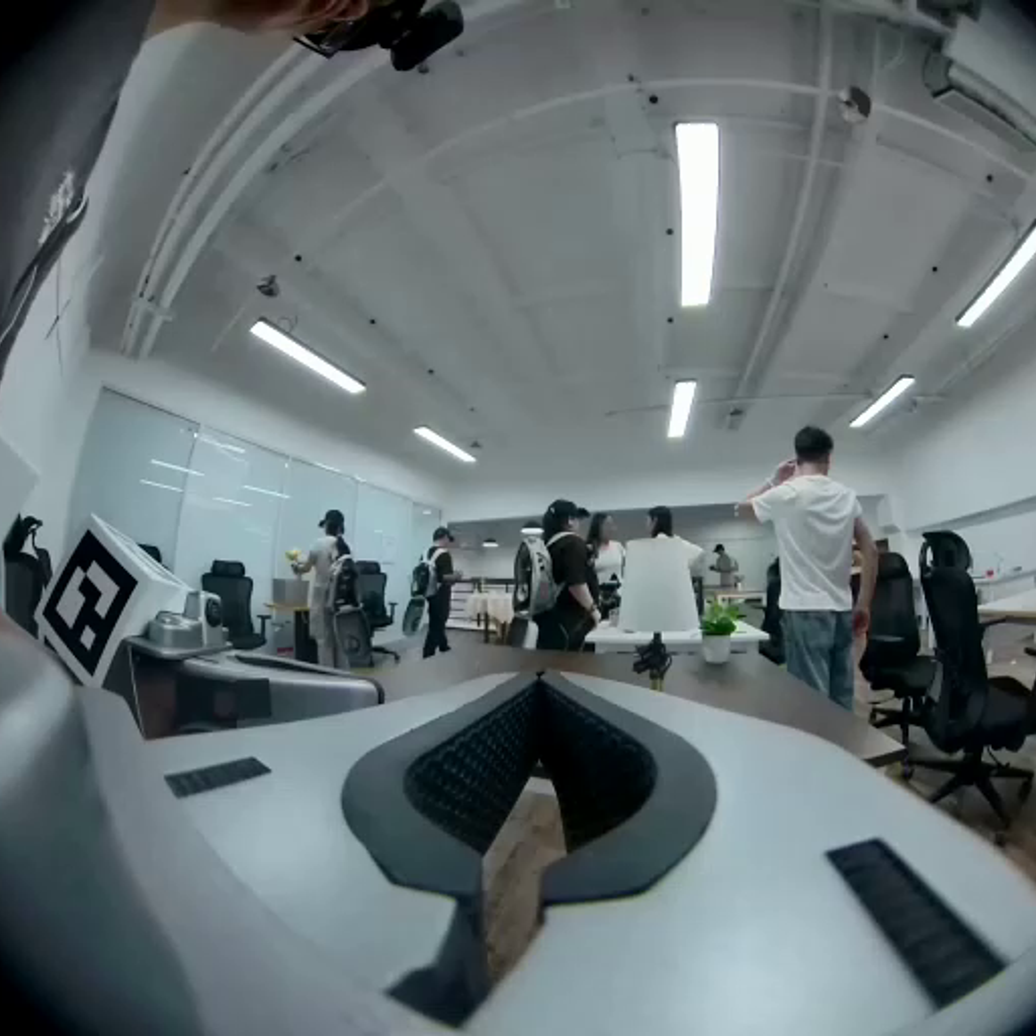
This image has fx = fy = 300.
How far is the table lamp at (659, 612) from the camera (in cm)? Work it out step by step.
Real size: about 14.0 cm
Opposite edges: (619, 619), (695, 607)
Size in pixels = sqrt((695 - 619)^2 + (619 - 607)^2) = 77 px
Depth = focal length * real size / size in pixels = 300 * 14.0 / 77 = 54.5 cm
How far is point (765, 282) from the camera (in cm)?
196.5
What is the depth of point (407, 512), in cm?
477.2
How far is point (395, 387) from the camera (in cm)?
374.2
